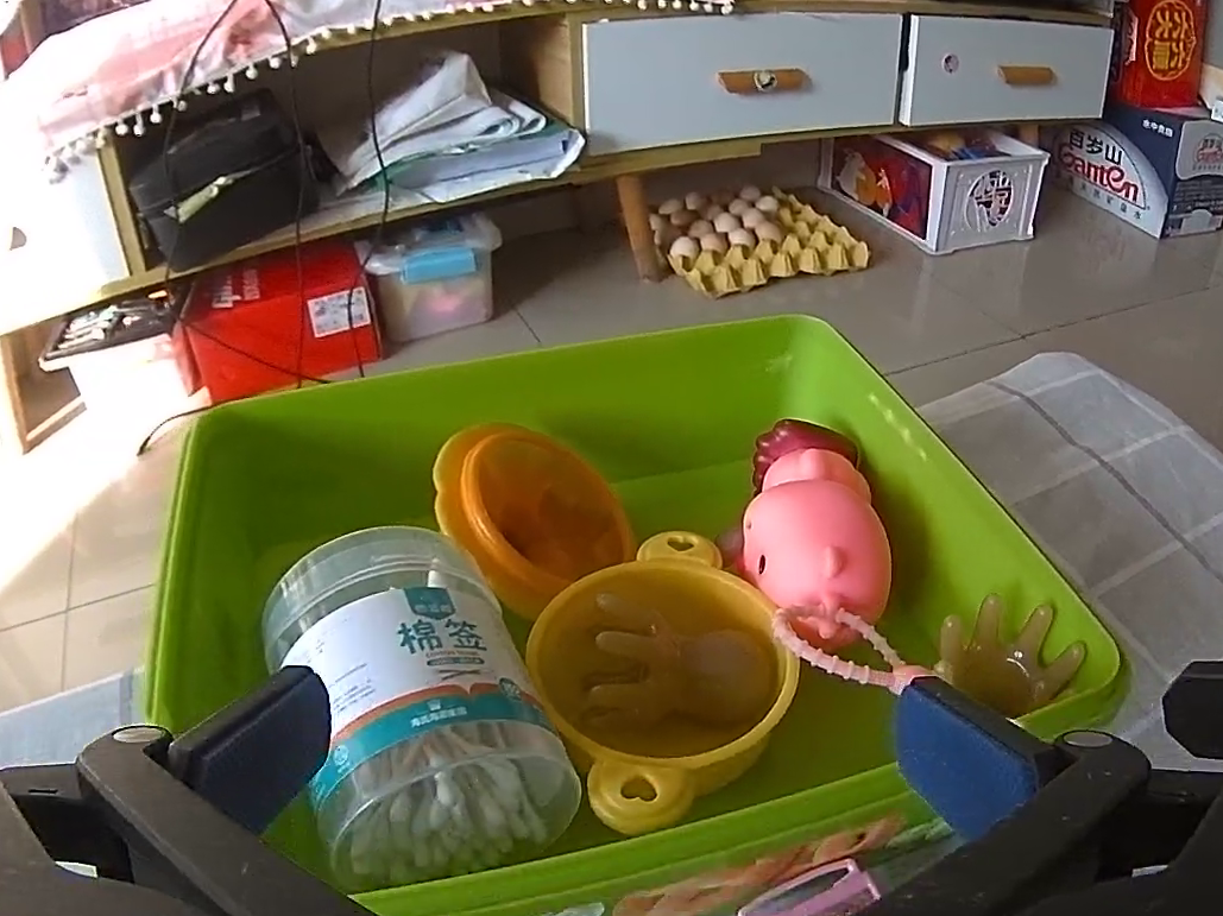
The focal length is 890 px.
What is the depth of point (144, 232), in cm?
85.6
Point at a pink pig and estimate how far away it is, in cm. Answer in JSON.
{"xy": [814, 548], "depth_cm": 26.7}
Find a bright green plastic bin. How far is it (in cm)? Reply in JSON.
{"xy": [669, 414], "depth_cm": 35.6}
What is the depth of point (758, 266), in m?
1.202
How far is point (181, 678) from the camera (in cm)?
21.6
